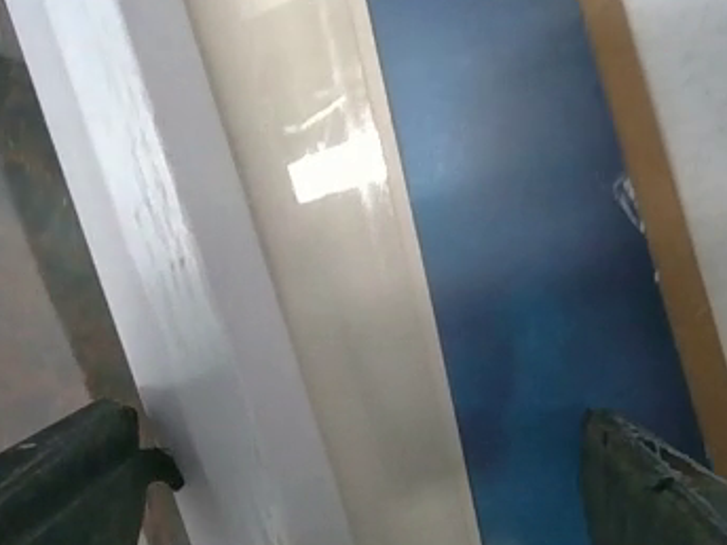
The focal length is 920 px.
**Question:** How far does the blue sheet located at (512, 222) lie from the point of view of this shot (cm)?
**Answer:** 15.0 cm

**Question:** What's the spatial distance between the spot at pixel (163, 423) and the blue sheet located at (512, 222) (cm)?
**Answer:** 7.0 cm

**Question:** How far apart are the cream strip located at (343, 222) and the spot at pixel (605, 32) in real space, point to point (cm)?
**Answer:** 5.2 cm

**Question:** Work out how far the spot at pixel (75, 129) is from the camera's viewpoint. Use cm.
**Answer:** 16.0 cm

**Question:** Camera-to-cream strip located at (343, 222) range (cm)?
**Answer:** 15.6 cm

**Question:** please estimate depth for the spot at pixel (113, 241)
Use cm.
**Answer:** 16.0 cm

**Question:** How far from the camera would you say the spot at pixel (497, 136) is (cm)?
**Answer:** 14.9 cm

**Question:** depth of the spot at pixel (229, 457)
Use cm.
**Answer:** 15.9 cm

